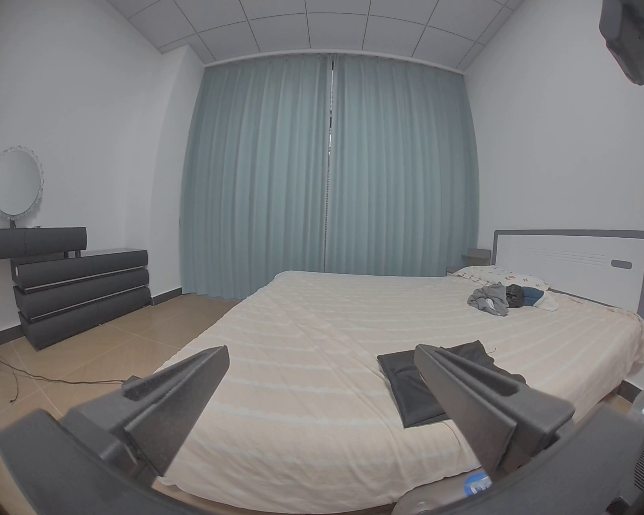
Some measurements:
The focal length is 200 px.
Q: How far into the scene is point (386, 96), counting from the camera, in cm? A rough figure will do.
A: 178 centimeters
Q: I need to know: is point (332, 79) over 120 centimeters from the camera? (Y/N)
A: Y
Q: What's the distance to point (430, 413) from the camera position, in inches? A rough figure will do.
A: 11 inches
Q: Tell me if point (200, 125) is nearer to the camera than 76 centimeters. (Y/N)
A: N
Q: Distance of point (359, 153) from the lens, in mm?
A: 1854 millimeters
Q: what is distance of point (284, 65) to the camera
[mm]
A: 1755 millimeters
